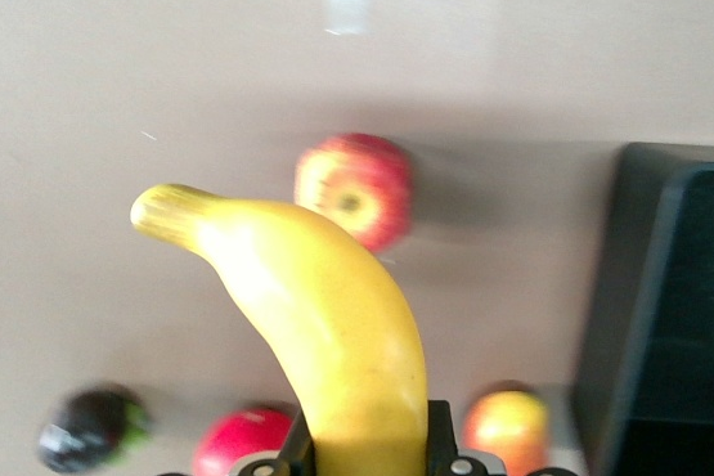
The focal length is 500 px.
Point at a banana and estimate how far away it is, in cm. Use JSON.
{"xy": [333, 318], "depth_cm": 12.5}
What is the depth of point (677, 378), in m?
0.39
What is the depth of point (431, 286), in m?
0.36
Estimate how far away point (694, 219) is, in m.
0.34
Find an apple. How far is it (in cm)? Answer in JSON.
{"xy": [354, 178], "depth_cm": 27.3}
